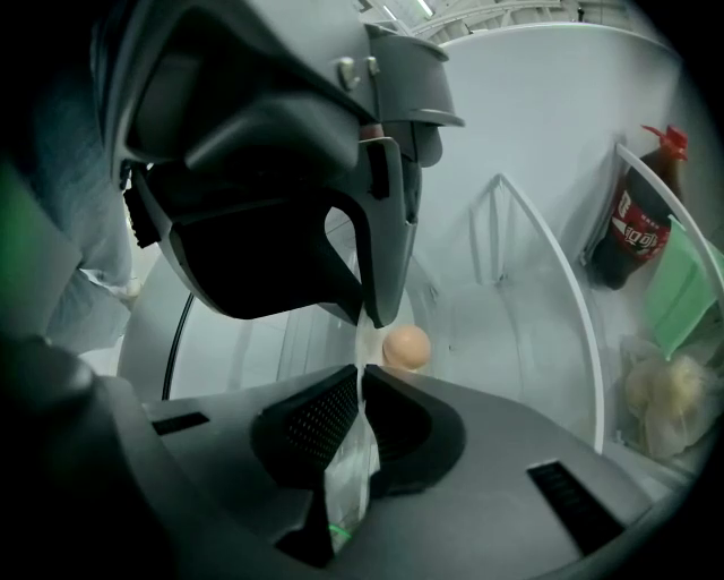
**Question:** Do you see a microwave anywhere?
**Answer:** no

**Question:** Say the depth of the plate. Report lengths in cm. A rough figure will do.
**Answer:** no plate in this image

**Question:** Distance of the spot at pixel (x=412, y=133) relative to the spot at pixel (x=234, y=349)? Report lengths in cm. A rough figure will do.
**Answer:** 26 centimetres

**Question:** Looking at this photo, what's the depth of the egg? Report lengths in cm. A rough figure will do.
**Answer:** 13 centimetres

